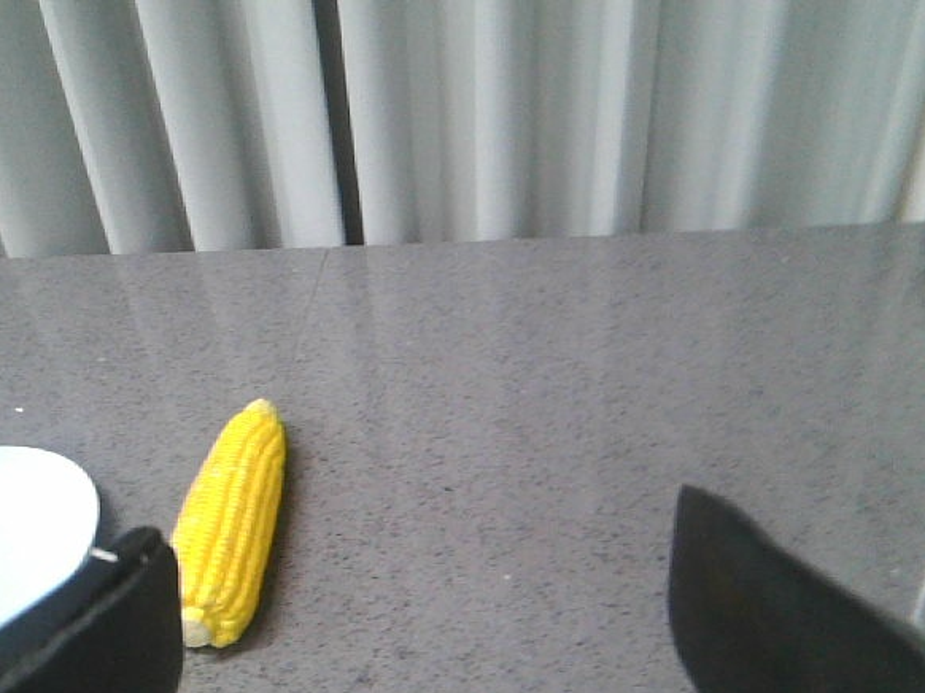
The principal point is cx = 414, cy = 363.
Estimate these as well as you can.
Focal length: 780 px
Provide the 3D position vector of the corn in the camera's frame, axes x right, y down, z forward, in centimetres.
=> (-9.6, 8.5, 39.4)
